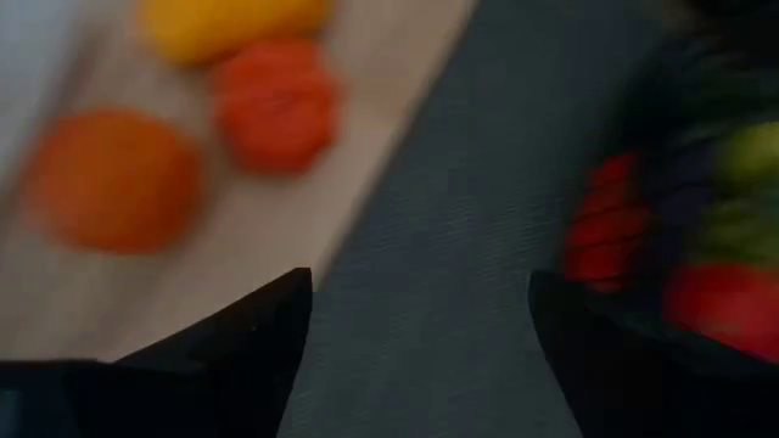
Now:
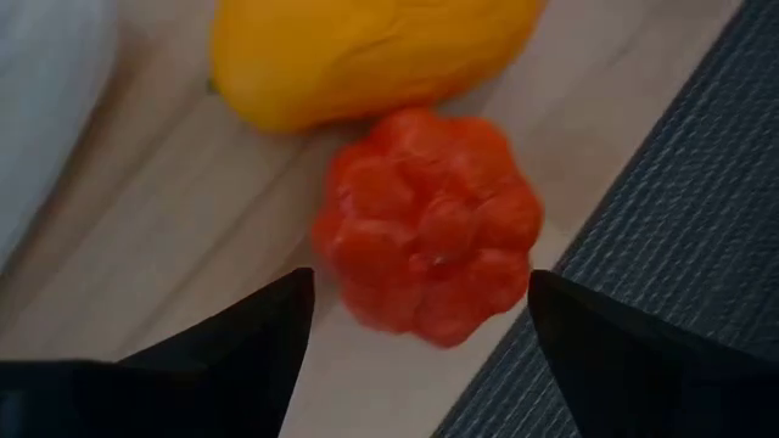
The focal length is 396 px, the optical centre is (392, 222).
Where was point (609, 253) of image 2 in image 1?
[422, 139]
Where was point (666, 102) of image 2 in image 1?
[442, 44]
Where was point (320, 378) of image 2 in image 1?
[236, 228]
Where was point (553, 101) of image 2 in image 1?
[365, 49]
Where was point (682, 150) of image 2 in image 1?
[460, 72]
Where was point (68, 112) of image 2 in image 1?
[64, 69]
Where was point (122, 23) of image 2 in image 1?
[90, 26]
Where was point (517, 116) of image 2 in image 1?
[343, 59]
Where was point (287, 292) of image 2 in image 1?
on the gripper
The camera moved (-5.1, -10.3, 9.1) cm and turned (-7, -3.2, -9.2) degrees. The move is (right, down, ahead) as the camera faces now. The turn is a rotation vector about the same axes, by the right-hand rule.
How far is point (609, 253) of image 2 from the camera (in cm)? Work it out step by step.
Match in image 1: (422, 139)
Lens distortion: small
With the camera's turn undone = (422, 139) rotated by (7, 3.2, 9.2) degrees = (463, 94)
Shift in y = 94 - 253 = -159 px
Pixels from centre = 94 - 222 = -128 px
Depth = (focal length * move down - pixels from centre * move ahead) / shift = (396 * (-10.3) - (-128) * 9.1) / (-159) = (-4078.8 - (-1164.8)) / (-159) = -2914 / (-159) = 18.3 cm
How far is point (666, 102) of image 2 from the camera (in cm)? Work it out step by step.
Match in image 1: (442, 44)
Lens distortion: small
With the camera's turn undone = (442, 44) rotated by (7, 3.2, 9.2) degrees = (503, -7)
Shift in x = 503 - 666 = -163 px
Pixels from centre = 503 - 392 = 111 px
Depth = (focal length * move right - pixels from centre * move ahead) / shift = (396 * (-5.1) - 111 * 9.1) / (-163) = (-2019.6 - 1010.1) / (-163) = -3029.7 / (-163) = 18.6 cm
